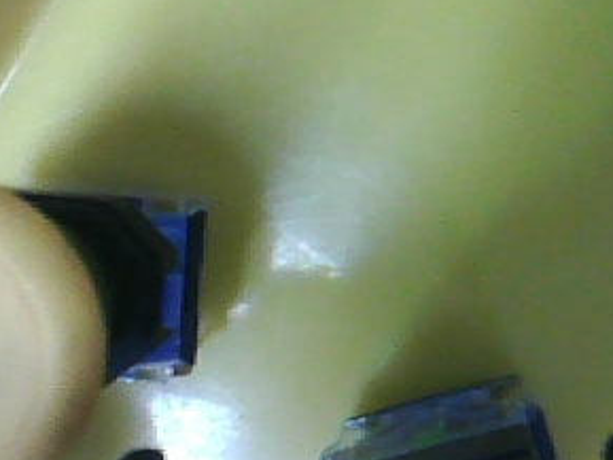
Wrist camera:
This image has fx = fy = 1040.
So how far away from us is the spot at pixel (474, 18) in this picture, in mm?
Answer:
The spot at pixel (474, 18) sits 180 mm from the camera.
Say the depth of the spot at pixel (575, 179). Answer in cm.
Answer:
The z-distance from the camera to the spot at pixel (575, 179) is 17.7 cm.
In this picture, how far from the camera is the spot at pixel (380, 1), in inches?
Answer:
The spot at pixel (380, 1) lies at roughly 7.2 in from the camera.
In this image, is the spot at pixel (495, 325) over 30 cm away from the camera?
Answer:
Nope.
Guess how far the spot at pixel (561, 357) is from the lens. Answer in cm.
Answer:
From the viewpoint of this photo, the spot at pixel (561, 357) is 17.8 cm away.
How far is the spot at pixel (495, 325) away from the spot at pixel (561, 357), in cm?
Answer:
As the crow flies, the spot at pixel (495, 325) to the spot at pixel (561, 357) is 1.3 cm.
